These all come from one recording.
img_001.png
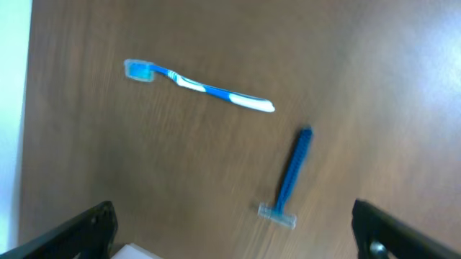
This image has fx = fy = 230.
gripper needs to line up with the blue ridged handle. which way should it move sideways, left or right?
Right.
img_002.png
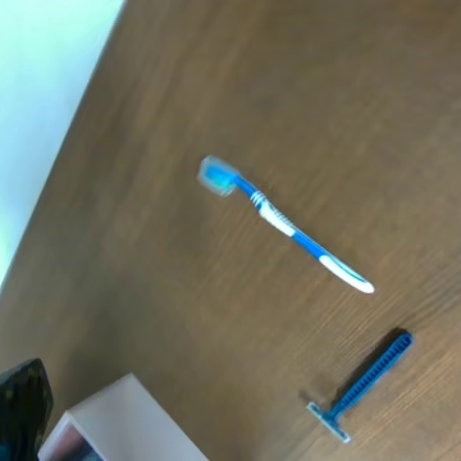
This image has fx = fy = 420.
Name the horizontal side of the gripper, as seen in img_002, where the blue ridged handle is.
Right.
